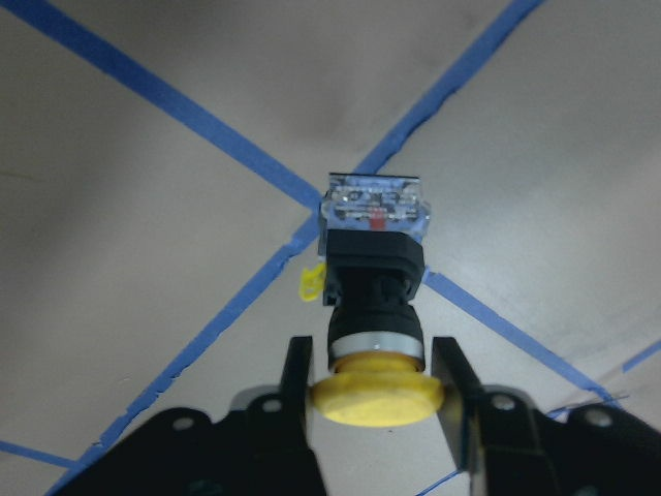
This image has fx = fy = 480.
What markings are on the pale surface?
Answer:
Crossing blue lines
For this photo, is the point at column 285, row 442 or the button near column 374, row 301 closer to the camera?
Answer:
The point at column 285, row 442.
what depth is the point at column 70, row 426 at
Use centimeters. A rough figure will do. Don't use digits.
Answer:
Twenty-eight centimetres.
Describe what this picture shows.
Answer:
A dark gripper holds a push-button part with a round cap, a black body and a clear block at its far end, above a pale surface marked with lines.
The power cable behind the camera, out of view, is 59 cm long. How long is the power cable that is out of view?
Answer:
The power cable is 59 cm long.
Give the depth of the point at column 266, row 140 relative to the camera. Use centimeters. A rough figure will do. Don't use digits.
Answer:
Nineteen centimetres.
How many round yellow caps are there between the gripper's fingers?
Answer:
There is one round yellow cap.
